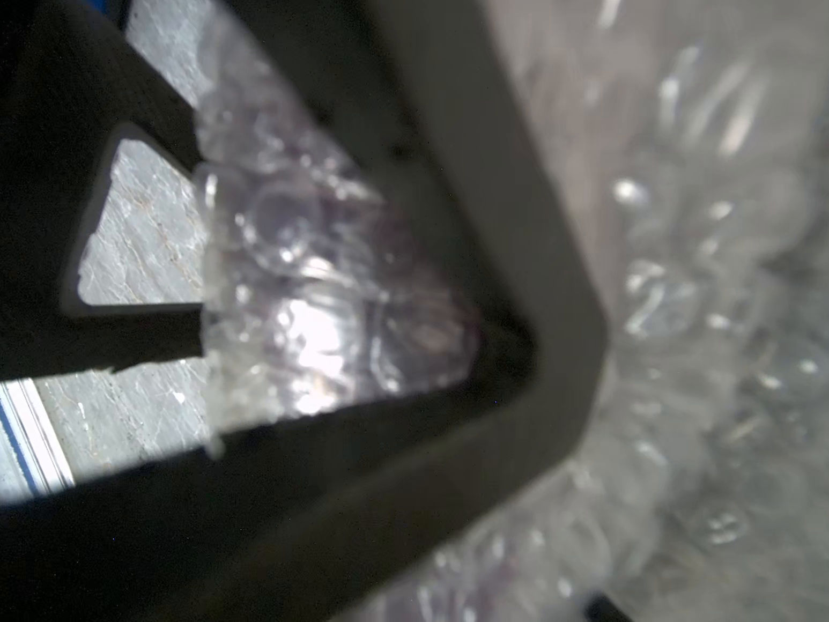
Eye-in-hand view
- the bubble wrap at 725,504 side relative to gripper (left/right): Right.
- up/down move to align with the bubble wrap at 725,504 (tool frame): 2.3 centimeters up.
